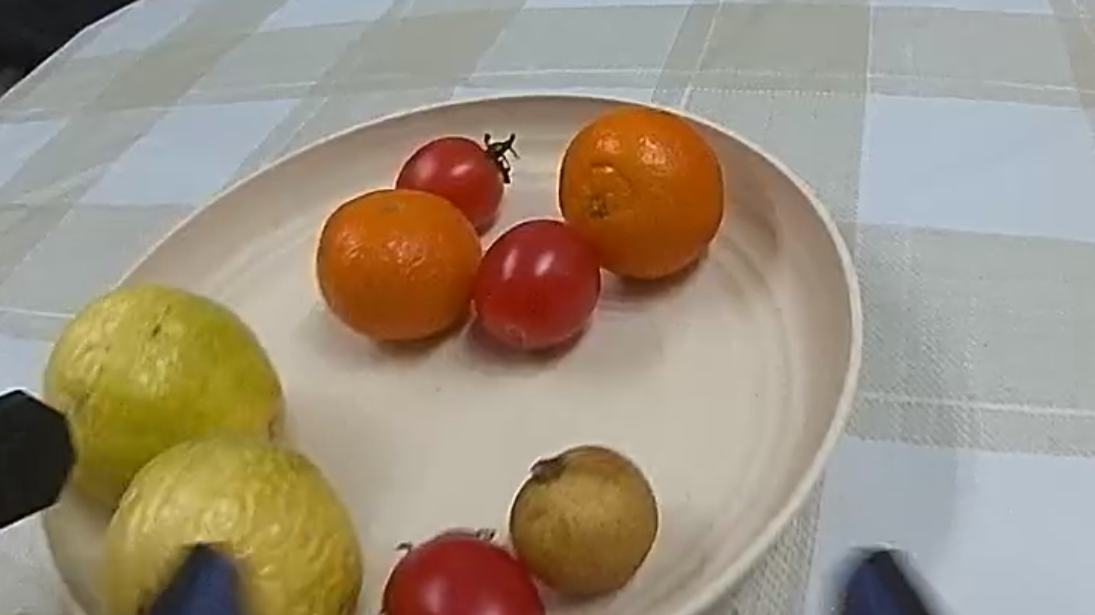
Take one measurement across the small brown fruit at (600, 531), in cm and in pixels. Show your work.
Actual span ≈ 2.5 cm
Edge pixels: (525, 482), (643, 560)
Apparent span = √((643 − 525)² + (560 − 482)²) = 141 px
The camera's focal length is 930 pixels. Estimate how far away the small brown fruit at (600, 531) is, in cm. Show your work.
Depth = focal length × actual span ÷ apparent span = 930 × 2.5 ÷ 141 = 16.5 cm
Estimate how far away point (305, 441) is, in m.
0.221
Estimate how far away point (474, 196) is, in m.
0.254
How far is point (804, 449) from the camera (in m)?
0.171
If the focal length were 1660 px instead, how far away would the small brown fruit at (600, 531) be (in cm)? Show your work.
Depth = focal length × actual span ÷ apparent span = 1660 × 2.5 ÷ 141 = 29.4 cm
